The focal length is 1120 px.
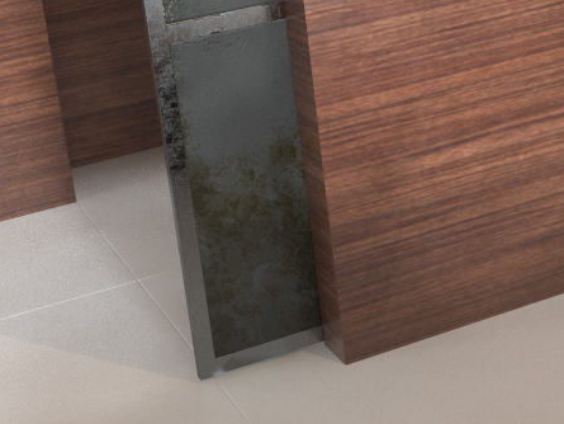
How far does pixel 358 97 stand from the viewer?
2.08 m

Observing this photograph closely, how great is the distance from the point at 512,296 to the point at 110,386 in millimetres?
836

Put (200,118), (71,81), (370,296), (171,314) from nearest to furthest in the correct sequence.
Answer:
(200,118)
(370,296)
(171,314)
(71,81)

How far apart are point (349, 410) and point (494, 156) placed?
571 millimetres

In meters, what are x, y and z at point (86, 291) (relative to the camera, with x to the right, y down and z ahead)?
(-0.46, 0.19, 2.68)

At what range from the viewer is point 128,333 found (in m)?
2.47

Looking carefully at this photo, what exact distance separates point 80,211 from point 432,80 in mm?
1356

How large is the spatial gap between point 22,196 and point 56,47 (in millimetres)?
500

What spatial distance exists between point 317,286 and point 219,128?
40 centimetres

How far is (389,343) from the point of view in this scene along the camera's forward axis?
2285 millimetres

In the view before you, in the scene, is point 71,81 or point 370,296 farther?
point 71,81

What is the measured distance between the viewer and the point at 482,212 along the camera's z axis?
2.28 meters

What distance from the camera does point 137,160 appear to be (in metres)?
3.51

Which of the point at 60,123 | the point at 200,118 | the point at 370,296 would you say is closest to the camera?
the point at 200,118

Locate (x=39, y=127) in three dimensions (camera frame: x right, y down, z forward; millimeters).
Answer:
(-681, -234, 3117)

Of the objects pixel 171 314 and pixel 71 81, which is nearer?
pixel 171 314

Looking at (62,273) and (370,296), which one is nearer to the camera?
(370,296)

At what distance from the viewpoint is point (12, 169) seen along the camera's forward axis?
10.2ft

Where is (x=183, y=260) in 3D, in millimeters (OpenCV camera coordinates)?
(-188, 91, 2148)

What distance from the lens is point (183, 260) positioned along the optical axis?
2148 mm

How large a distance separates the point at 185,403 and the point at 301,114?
1.93 ft

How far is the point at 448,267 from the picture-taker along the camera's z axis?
2286 millimetres

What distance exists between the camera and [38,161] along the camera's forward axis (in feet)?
10.3
